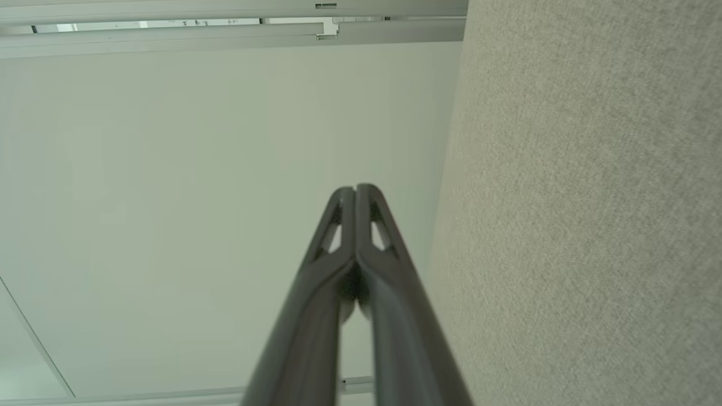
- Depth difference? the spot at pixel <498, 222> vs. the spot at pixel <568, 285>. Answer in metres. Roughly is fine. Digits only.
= 0.08
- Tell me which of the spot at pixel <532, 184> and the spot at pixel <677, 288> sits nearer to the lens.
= spot at pixel <677, 288>
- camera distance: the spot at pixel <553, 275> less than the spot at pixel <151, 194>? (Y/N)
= Y.
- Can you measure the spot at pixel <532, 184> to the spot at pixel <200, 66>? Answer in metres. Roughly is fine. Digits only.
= 0.53
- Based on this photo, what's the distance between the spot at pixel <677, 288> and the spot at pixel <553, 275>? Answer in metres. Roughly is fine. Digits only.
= 0.08
